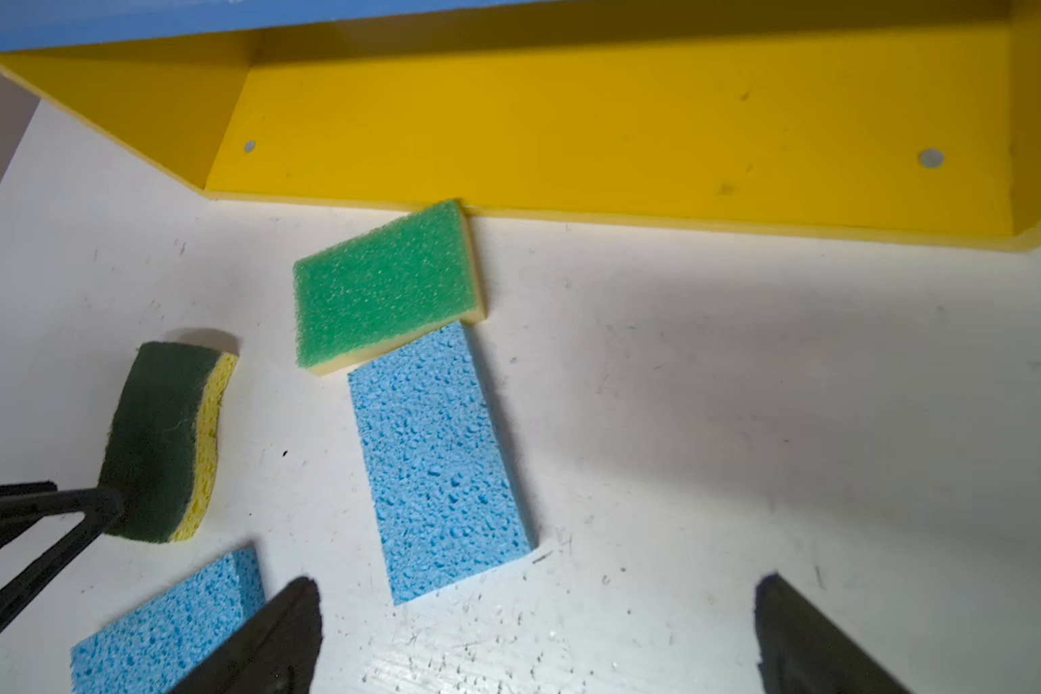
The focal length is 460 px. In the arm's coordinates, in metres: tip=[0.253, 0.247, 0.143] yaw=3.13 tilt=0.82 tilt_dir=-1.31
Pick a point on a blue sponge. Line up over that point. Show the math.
Blue sponge: at (453, 529)
Where the gripper would land: (611, 541)
Offset right in the picture ~ -0.077 m
Offset up in the picture ~ 0.005 m
Picture right, in the arm's axes = (cos(yaw), sin(yaw)) = (cos(3.13), sin(3.13)) = (-1.000, 0.012)
Picture up, in the arm's axes = (-sin(yaw), cos(yaw)) = (-0.012, -1.000)
Move = offset right * picture right + offset up * picture up = -0.077 * (-1.000, 0.012) + 0.005 * (-0.012, -1.000) = (0.077, -0.006) m
Goal = tip + move = (0.253, 0.247) + (0.077, -0.006) = (0.330, 0.241) m
Length of the move = sqrt(0.077**2 + (-0.006)**2) = 0.077 m
Lined up to begin with (within 0.02 m)? 0.077 >= 0.02, so no
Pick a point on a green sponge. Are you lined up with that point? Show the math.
Green sponge: at (385, 287)
Where the gripper would land: (611, 541)
Offset right in the picture ~ -0.122 m
Offset up in the picture ~ 0.128 m
Picture right, in the arm's axes = (cos(yaw), sin(yaw)) = (cos(3.13), sin(3.13)) = (-1.000, 0.012)
Picture up, in the arm's axes = (-sin(yaw), cos(yaw)) = (-0.012, -1.000)
Move = offset right * picture right + offset up * picture up = -0.122 * (-1.000, 0.012) + 0.128 * (-0.012, -1.000) = (0.120, -0.129) m
Goal = tip + move = (0.253, 0.247) + (0.120, -0.129) = (0.373, 0.118) m
Length of the move = sqrt(0.120**2 + (-0.129)**2) = 0.176 m
Lined up (within 0.02 m)? 0.176 >= 0.02, so no
